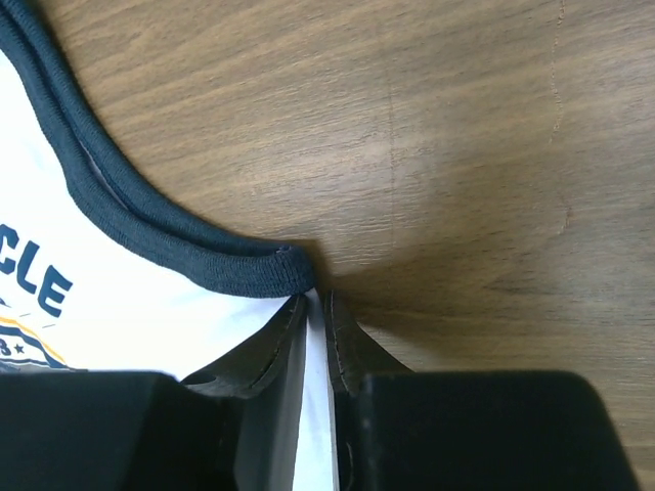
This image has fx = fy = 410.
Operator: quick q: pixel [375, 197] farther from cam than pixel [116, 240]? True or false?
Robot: false
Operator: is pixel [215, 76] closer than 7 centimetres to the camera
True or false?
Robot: false
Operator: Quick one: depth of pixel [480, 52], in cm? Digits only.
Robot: 10.5
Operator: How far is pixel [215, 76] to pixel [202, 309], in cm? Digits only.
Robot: 9.4
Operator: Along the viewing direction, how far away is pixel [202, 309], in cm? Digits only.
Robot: 17.5
